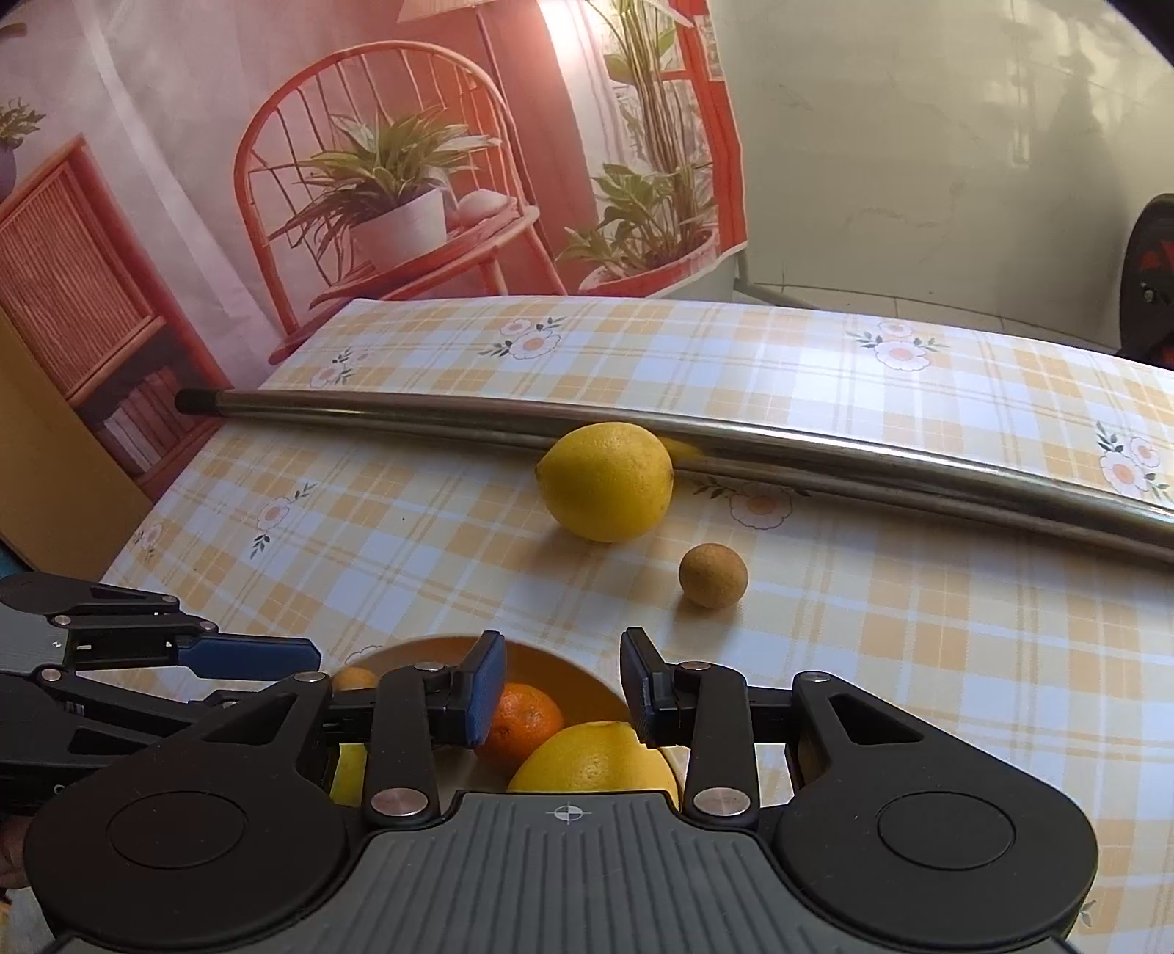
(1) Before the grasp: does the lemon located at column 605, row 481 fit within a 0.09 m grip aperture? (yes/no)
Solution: Yes
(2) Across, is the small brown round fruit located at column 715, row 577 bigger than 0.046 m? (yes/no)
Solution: No
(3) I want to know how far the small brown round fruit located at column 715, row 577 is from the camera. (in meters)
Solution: 0.214
